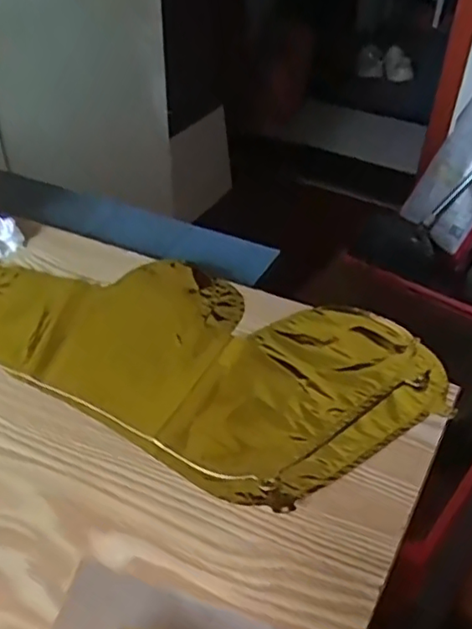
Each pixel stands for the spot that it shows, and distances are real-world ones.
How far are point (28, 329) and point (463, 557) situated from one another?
0.573 metres

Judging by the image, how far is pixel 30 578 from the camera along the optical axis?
35.8 centimetres

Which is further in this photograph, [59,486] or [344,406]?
[344,406]

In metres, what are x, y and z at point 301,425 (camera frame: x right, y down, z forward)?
(0.047, 0.081, 0.448)

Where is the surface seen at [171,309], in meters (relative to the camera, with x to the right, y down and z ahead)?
(-0.056, -0.001, 0.551)

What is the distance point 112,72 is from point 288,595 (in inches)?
46.42

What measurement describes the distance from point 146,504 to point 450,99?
209.8 centimetres

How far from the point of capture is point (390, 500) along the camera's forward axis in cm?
40.4

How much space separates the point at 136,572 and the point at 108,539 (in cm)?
3.1

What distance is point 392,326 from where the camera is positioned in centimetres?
54.6

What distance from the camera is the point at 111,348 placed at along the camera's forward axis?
1.760 feet

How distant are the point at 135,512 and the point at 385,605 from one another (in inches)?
15.59

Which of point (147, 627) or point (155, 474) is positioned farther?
point (155, 474)

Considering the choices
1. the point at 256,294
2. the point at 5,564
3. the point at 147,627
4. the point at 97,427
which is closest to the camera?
the point at 147,627

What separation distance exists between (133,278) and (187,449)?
197mm

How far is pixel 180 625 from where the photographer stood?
249 millimetres

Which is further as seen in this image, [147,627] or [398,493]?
[398,493]

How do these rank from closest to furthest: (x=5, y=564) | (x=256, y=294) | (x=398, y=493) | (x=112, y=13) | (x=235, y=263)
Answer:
(x=5, y=564) → (x=398, y=493) → (x=256, y=294) → (x=235, y=263) → (x=112, y=13)

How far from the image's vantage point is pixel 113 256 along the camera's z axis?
623mm

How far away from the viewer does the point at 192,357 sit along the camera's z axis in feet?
1.716

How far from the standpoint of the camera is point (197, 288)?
58.2 cm

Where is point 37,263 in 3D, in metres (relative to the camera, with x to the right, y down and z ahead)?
(-0.192, -0.046, 0.621)

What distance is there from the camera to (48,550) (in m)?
0.374
